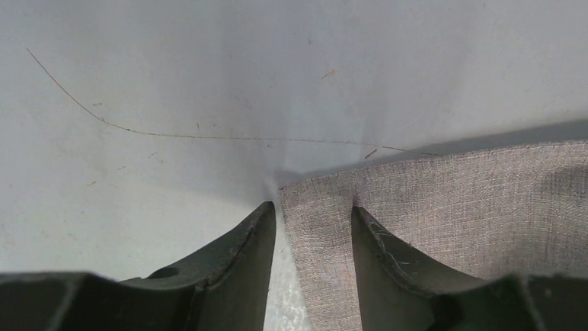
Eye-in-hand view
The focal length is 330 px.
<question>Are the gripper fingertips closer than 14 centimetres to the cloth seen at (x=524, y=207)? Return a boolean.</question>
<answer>True</answer>
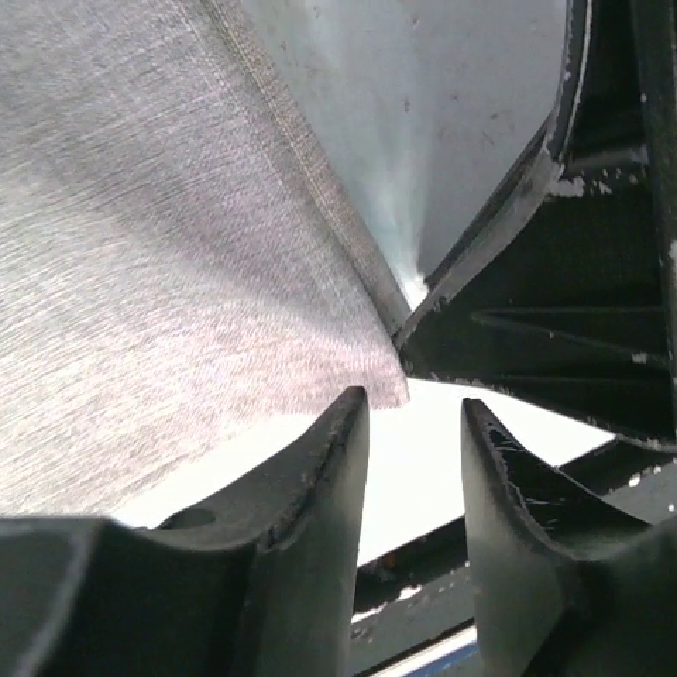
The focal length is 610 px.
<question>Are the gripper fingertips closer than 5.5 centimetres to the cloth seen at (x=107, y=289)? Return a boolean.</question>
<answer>False</answer>
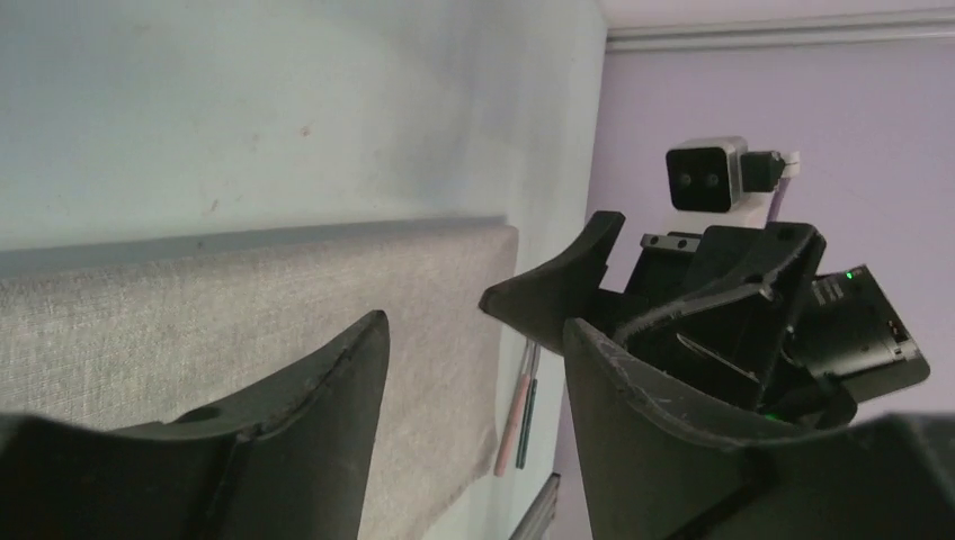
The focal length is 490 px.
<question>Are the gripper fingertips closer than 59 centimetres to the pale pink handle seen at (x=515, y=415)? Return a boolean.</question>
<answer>True</answer>
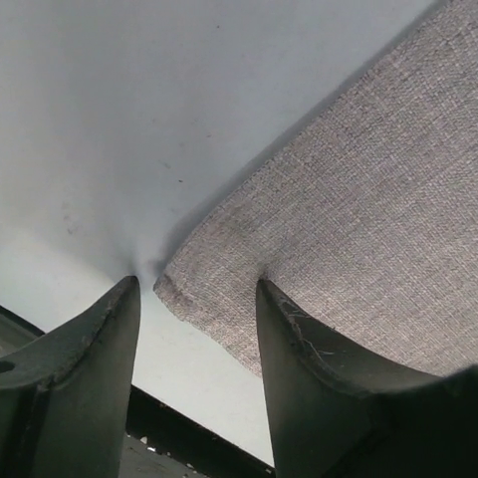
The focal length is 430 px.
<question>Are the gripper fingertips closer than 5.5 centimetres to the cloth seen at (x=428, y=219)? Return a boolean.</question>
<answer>False</answer>
